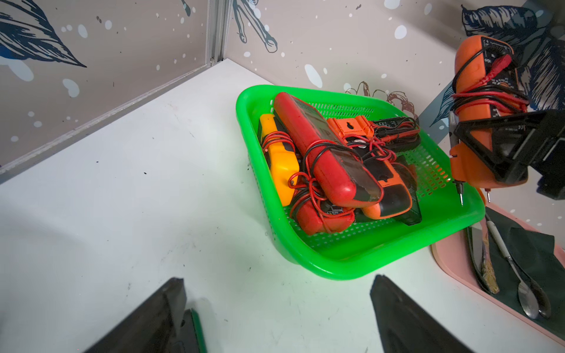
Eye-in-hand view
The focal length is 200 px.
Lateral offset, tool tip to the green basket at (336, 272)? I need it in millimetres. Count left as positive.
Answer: -48
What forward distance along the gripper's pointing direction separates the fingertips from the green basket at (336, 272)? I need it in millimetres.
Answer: 50
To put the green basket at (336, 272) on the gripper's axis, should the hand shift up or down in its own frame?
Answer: down
